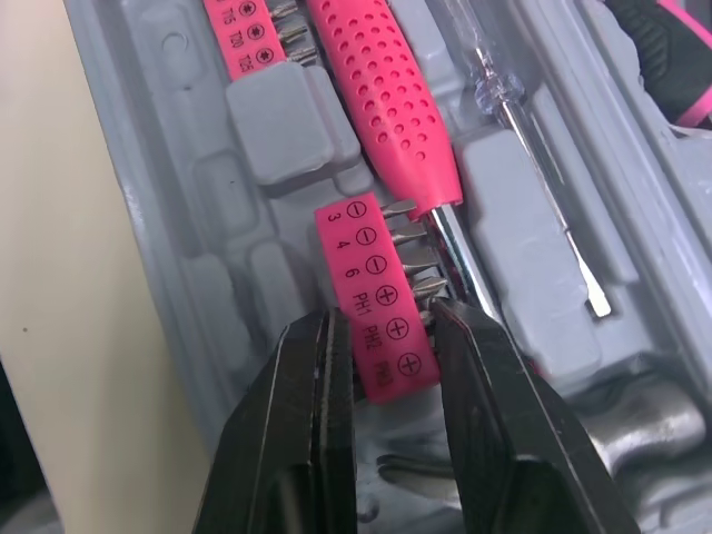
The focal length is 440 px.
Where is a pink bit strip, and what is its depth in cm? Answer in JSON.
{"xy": [362, 257], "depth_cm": 9.8}
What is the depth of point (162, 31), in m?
0.130
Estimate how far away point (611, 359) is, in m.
0.106
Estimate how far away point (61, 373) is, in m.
0.126
